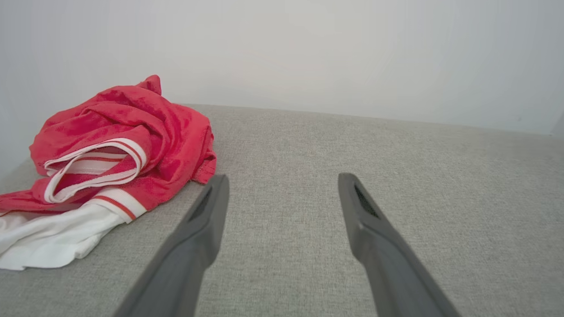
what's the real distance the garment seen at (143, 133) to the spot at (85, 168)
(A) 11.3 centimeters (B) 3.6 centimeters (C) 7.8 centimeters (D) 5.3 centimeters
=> D
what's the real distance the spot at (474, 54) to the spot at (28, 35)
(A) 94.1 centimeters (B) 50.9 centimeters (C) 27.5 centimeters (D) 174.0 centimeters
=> A
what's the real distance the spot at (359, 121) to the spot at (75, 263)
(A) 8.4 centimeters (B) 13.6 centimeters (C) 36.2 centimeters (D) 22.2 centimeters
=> C
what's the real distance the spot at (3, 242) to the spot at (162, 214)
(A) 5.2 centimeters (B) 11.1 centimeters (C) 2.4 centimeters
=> B
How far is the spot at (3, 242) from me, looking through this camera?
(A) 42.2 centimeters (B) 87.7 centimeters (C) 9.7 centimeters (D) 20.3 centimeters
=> D
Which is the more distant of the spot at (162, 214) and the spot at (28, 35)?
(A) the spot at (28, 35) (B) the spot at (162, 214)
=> A
